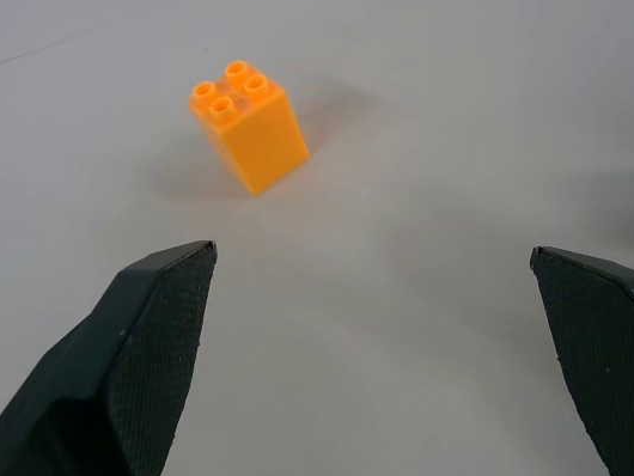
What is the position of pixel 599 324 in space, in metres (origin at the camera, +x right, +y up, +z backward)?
(0.046, -0.014, -0.075)

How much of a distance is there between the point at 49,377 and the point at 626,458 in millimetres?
81

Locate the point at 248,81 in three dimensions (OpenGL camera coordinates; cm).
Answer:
(-2.8, 6.3, -19.0)

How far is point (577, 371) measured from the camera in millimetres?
81

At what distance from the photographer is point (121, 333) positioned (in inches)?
2.54

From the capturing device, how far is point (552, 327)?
0.091 m

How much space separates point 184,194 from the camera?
217 millimetres

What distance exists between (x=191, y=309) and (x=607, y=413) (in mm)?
72

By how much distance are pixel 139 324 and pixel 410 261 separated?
0.106m

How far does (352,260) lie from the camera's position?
0.543 feet

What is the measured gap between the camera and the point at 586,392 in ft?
0.255

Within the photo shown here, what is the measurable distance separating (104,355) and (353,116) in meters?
0.175

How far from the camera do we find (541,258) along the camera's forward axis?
0.314 ft

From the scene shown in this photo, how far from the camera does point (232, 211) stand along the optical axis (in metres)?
0.202

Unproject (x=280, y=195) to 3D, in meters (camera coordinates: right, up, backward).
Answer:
(-0.015, 0.018, -0.198)

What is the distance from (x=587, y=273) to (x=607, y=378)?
0.057 ft

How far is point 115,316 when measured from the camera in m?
0.068
